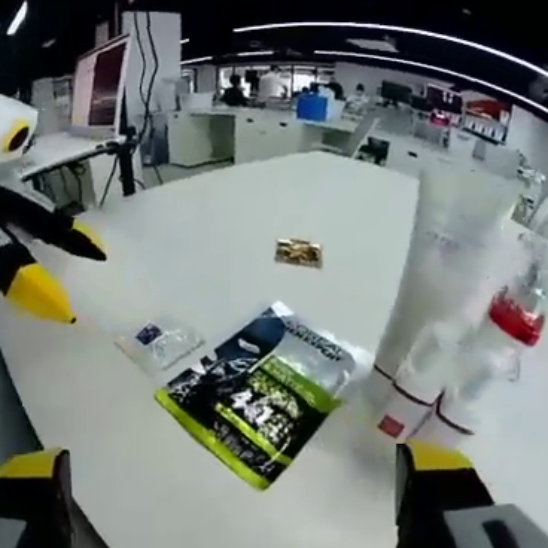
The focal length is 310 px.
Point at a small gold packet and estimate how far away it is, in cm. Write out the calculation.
Position in the image: (294, 252)
Endpoints: (276, 249), (321, 255)
Size in the image = √((321 - 276)² + (255 - 249)²) = 45 px
Real size ≈ 6.3 cm
Distance = focal length × real size / size in the image = 310 × 6.3 / 45 = 43.4 cm
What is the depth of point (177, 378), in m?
0.257
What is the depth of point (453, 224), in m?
0.138
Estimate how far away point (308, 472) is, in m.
0.190
